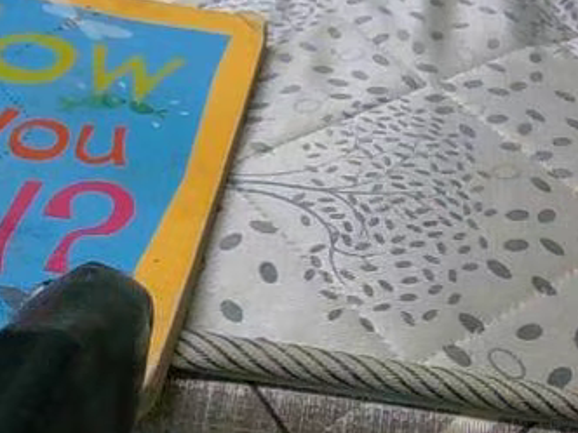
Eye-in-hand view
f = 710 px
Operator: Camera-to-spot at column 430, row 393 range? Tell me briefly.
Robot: Looks like 186 mm.
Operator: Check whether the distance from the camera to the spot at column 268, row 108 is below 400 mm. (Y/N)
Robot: Y
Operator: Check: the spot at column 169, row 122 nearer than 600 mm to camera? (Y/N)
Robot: Y
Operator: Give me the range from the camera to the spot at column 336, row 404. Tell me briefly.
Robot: 186 mm.
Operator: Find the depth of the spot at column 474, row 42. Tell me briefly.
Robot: Depth: 312 mm.
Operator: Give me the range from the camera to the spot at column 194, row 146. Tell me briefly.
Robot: Approximately 240 mm.
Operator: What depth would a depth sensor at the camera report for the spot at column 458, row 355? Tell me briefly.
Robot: Looks like 196 mm.
